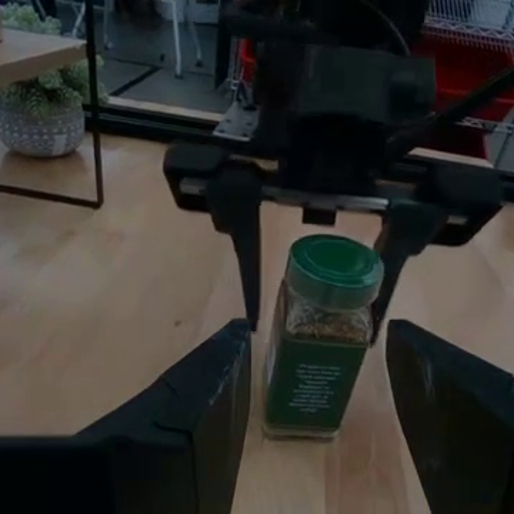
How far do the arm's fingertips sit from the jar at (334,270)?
about 4 in
